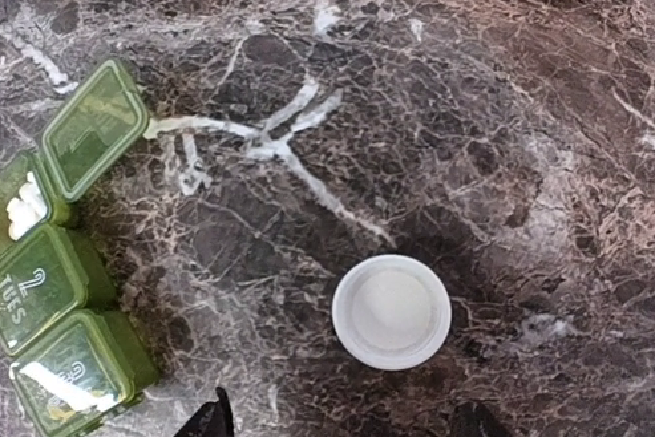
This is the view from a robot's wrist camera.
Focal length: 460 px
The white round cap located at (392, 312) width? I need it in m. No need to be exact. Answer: approx. 0.03 meters
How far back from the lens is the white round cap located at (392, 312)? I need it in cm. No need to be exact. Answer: approx. 11 centimeters
